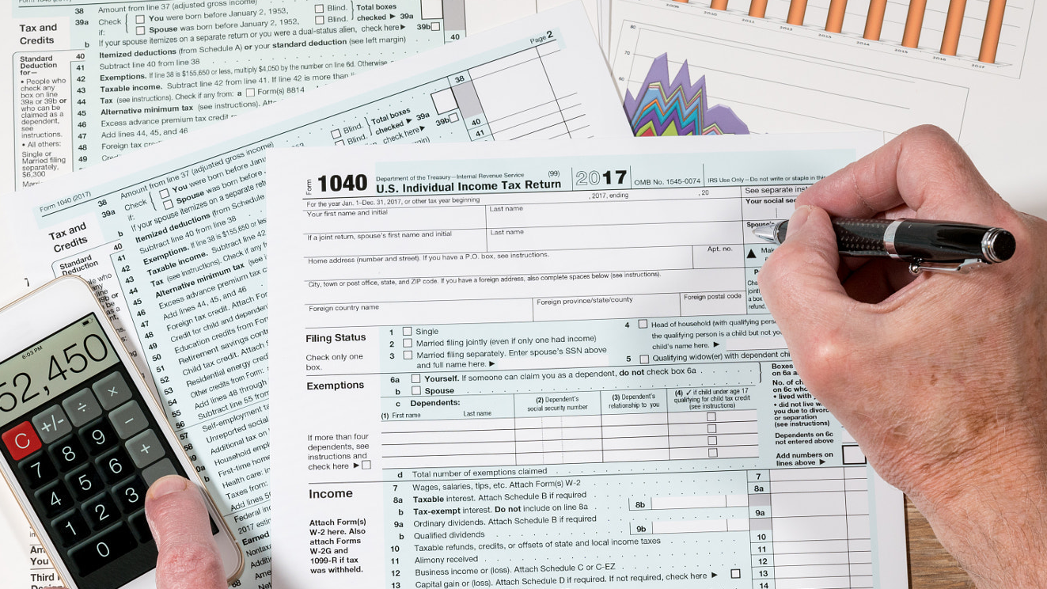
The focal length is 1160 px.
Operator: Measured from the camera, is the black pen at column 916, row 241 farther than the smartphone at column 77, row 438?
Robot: no
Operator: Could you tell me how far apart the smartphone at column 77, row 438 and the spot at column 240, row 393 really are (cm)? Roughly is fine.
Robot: That's roughly 6 cm.
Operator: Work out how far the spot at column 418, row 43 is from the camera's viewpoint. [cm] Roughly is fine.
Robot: 44 cm from the camera.
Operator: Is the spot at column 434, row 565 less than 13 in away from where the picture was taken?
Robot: no
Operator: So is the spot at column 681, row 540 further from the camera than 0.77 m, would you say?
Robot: no
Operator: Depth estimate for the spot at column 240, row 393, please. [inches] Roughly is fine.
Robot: Looks like 17 in.
